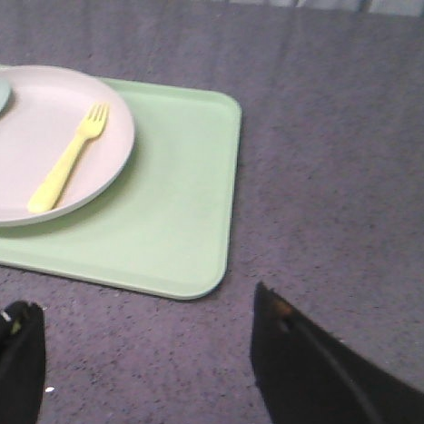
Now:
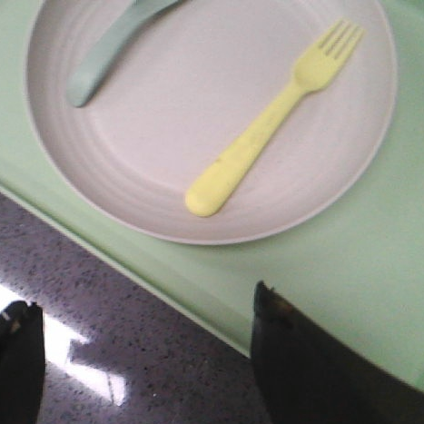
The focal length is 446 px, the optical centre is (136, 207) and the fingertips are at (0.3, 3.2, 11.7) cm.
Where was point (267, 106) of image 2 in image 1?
[65, 149]
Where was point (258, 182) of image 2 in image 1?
[75, 188]
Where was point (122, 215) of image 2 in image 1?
out of view
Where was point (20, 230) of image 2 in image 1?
out of view
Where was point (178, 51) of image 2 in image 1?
[3, 140]
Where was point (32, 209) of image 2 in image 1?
out of view
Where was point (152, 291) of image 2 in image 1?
[22, 272]
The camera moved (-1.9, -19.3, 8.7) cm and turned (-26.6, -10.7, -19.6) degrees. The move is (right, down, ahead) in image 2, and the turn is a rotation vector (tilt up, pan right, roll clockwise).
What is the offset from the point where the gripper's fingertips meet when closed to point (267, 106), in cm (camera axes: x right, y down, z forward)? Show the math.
Match in image 1: (65, 149)
Lens distortion: small
With the camera's turn undone = (65, 149) rotated by (26.6, 10.7, 19.6) degrees = (212, -99)
Parallax in y = -99 - 106 = -205 px
Pixels from centre = -99 - 207 = -306 px
Depth = (focal length * move down - pixels from centre * move ahead) / parallax = (446 * (-19.3) - (-306) * 8.7) / (-205) = (-8607.8 - (-2662.2)) / (-205) = -5945.6 / (-205) = 29.0 cm
Right of the camera = (x - centre x) * depth / focal length = (267 - 136) * 29.0 / 446 = 8.5 cm
Down from the camera = (y - centre y) * depth / focal length = (106 - 207) * 29.0 / 446 = -6.6 cm
From the fingertips = (right, down, depth) - fingertips = (8.5, -6.6, 29.0) - (0.3, 3.2, 11.7) = (8.2, -9.8, 17.3) cm
Would the fingertips close on that exact spot? no
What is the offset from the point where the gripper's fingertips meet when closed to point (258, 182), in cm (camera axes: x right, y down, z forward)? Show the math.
Match in image 1: (75, 188)
Lens distortion: small
With the camera's turn undone = (75, 188) rotated by (26.6, 10.7, 19.6) degrees = (206, -44)
Parallax in y = -44 - 182 = -226 px
Pixels from centre = -44 - 207 = -251 px
Depth = (focal length * move down - pixels from centre * move ahead) / parallax = (446 * (-19.3) - (-251) * 8.7) / (-226) = (-8607.8 - (-2183.7)) / (-226) = -6424.1 / (-226) = 28.4 cm
Right of the camera = (x - centre x) * depth / focal length = (258 - 136) * 28.4 / 446 = 7.8 cm
Down from the camera = (y - centre y) * depth / focal length = (182 - 207) * 28.4 / 446 = -1.6 cm
From the fingertips = (right, down, depth) - fingertips = (7.8, -1.6, 28.4) - (0.3, 3.2, 11.7) = (7.5, -4.8, 16.7) cm
Would the fingertips close on that exact spot? no
